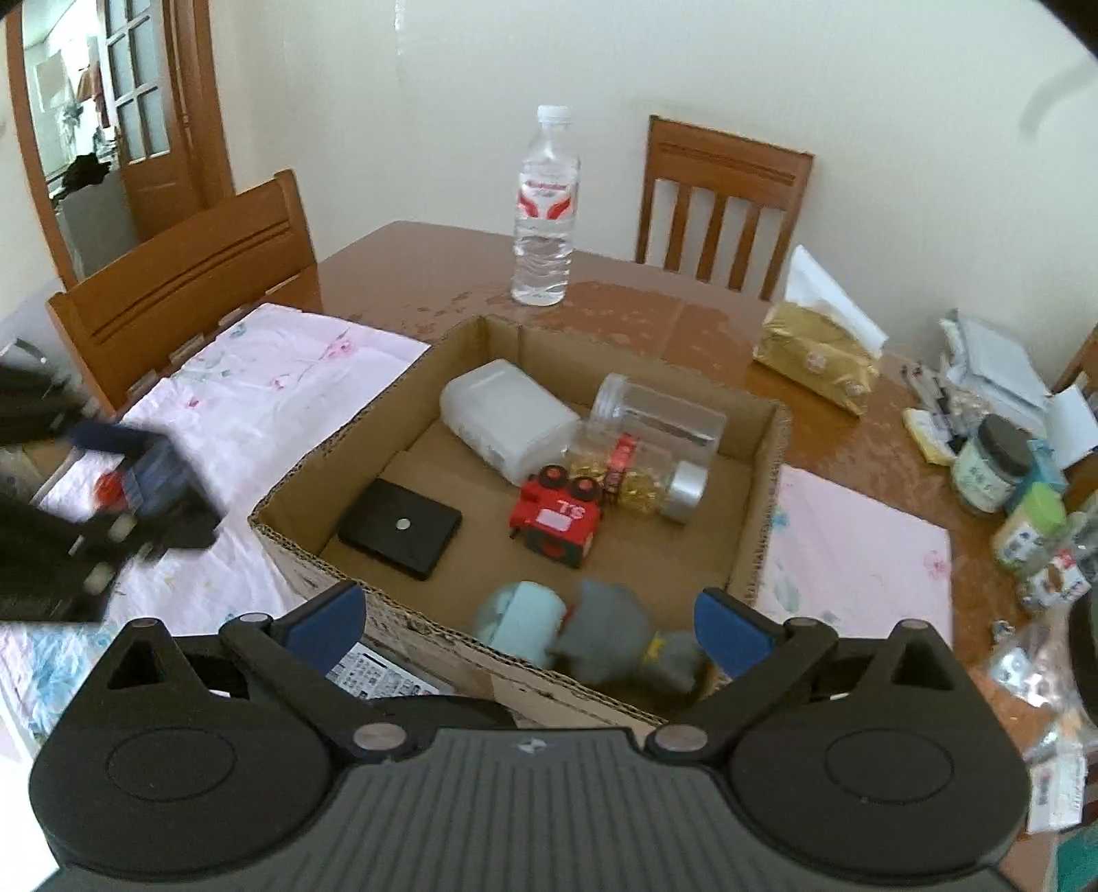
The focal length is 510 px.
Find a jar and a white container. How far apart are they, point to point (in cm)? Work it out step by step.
Jar: at (638, 475), depth: about 30.9 cm
White container: at (501, 413), depth: about 33.9 cm
Offset in the image plane: about 9.5 cm
Depth offset = 33.9 - 30.9 = 3.0 cm
Distance = sqrt(offset in the image plane^2 + depth offset^2) = sqrt(9.5^2 + 3.0^2) = 10.0 cm
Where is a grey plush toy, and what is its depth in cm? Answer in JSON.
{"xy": [608, 639], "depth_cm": 23.4}
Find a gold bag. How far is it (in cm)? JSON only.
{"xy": [802, 345], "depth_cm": 44.0}
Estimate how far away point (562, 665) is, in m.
0.238
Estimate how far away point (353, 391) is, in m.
0.434
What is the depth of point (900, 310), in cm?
100.0
